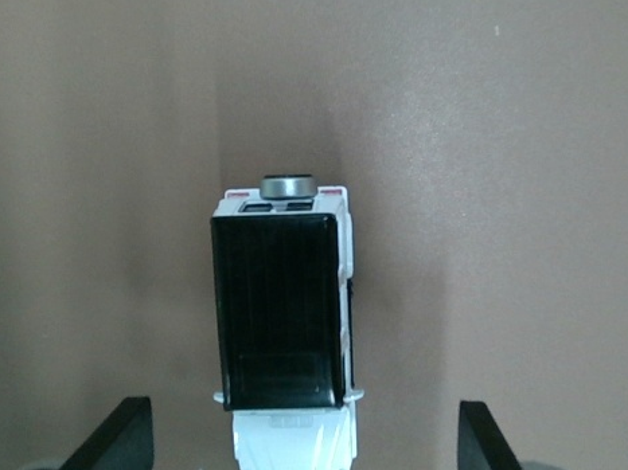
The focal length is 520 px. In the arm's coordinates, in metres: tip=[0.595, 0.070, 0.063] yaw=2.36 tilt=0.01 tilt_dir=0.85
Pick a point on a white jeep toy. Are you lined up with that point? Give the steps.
White jeep toy: at (283, 235)
Where the gripper would land: (314, 382)
Offset right in the picture ≈ -0.010 m
Offset up in the picture ≈ 0.054 m
Picture right, in the arm's axes = (cos(yaw), sin(yaw)) = (cos(2.36), sin(2.36)) = (-0.710, 0.704)
Picture up, in the arm's axes = (-sin(yaw), cos(yaw)) = (-0.704, -0.710)
Move = offset right × picture right + offset up × picture up = -0.010 × (-0.710, 0.704) + 0.054 × (-0.704, -0.710) = (-0.031, -0.045) m
Target = tip + move = (0.595, 0.070) + (-0.031, -0.045) = (0.564, 0.025) m
Distance to move = √((-0.031)² + (-0.045)²) = 0.055 m
Lined up (within 0.02 m)? 0.055 ≥ 0.02, so no
